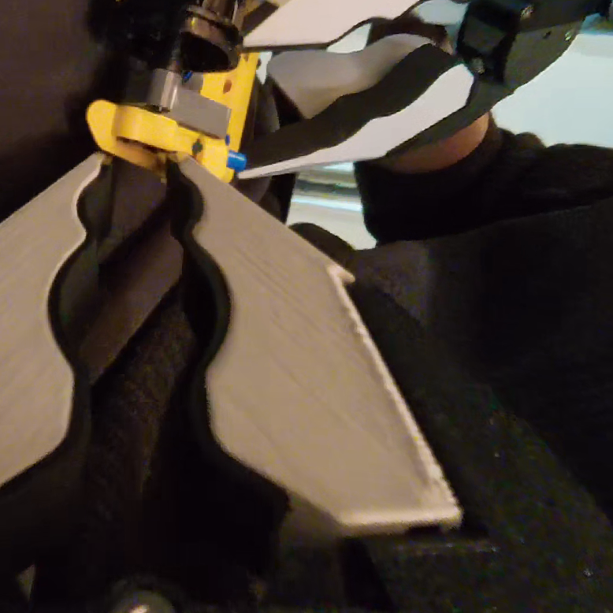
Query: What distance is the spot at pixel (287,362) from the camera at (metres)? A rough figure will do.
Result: 0.09m
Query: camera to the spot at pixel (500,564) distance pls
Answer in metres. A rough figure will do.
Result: 0.07m
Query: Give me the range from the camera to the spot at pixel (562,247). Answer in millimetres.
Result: 321mm
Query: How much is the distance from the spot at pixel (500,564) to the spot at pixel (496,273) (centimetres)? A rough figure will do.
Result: 26cm
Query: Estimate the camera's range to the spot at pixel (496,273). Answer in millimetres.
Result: 323mm
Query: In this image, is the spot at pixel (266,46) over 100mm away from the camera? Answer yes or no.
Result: Yes
